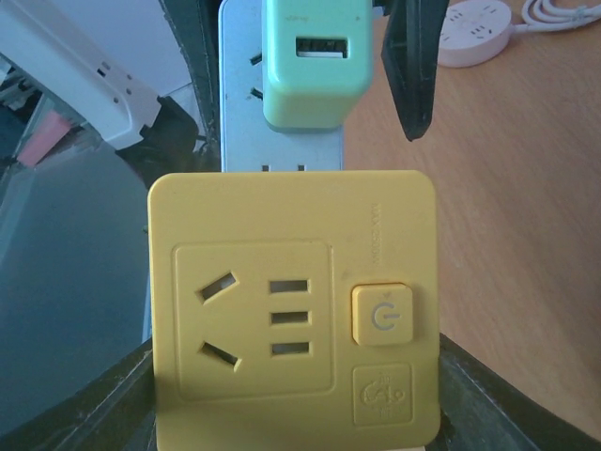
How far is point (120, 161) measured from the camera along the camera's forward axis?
0.67m

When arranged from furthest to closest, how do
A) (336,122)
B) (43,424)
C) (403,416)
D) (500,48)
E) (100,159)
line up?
(100,159)
(500,48)
(336,122)
(403,416)
(43,424)

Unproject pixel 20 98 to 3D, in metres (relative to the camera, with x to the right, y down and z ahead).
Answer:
(-0.839, -0.376, 1.103)

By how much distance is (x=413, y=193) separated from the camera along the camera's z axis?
0.256ft

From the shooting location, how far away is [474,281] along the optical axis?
334 mm

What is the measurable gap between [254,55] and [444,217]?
1.029 feet

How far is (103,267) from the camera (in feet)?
1.77

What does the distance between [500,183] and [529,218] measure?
1.85 inches

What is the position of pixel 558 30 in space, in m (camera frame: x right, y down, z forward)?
(0.317, -0.234, 0.445)

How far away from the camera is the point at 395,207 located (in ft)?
0.25

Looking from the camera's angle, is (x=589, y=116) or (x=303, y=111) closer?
(x=303, y=111)

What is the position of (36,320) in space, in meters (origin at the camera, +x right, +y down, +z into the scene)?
(-0.383, 0.143, 0.534)

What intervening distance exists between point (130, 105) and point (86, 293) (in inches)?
11.87

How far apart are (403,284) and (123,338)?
46.5cm

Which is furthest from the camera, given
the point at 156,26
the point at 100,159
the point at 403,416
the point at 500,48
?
the point at 100,159

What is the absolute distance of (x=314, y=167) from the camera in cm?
10.9

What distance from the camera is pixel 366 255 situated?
0.08 m

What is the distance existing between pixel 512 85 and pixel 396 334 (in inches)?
18.25

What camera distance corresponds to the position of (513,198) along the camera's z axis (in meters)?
0.36

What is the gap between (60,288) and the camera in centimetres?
55.0

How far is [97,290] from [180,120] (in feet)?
0.92

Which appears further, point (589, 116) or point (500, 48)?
point (500, 48)

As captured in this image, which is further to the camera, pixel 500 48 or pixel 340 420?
pixel 500 48
